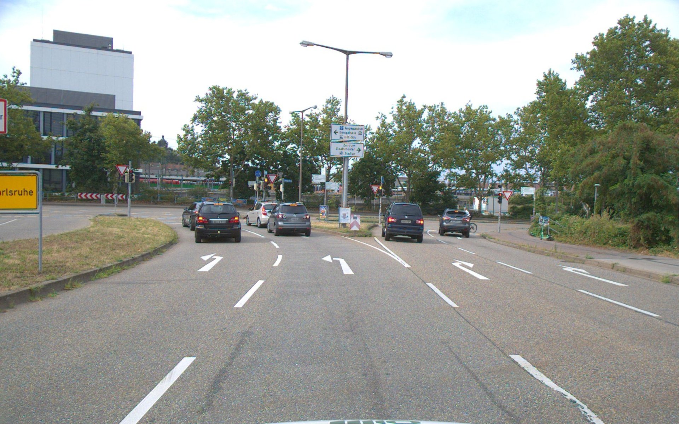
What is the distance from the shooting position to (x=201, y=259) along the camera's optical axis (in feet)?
50.7

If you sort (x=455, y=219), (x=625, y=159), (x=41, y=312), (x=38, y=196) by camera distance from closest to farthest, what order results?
1. (x=41, y=312)
2. (x=38, y=196)
3. (x=625, y=159)
4. (x=455, y=219)

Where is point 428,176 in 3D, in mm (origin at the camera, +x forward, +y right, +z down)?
(78646, 11531, -4282)

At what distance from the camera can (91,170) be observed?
60028mm

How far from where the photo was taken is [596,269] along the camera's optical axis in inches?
646

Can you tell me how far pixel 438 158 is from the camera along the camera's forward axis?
72.3 m

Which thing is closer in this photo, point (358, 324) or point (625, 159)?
point (358, 324)

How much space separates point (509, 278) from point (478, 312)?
494 cm

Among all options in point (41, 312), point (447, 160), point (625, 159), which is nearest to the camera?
point (41, 312)

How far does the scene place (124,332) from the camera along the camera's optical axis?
21.9 ft

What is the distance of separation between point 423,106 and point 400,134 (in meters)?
5.93

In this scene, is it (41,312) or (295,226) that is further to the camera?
(295,226)

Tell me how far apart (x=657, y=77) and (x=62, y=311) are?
205 ft

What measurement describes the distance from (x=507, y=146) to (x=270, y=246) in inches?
2569

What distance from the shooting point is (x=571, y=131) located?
5779 centimetres

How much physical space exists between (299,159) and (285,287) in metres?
58.5

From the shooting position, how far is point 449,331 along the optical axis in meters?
7.12

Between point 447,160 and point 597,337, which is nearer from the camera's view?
point 597,337

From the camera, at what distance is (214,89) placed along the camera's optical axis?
61.9 m

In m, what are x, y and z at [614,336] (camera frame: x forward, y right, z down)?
(7.24, 3.41, 1.54)

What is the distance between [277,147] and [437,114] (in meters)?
20.6

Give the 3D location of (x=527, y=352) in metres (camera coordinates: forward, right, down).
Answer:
(6.28, 2.01, 1.51)

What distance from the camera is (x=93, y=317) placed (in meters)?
7.49
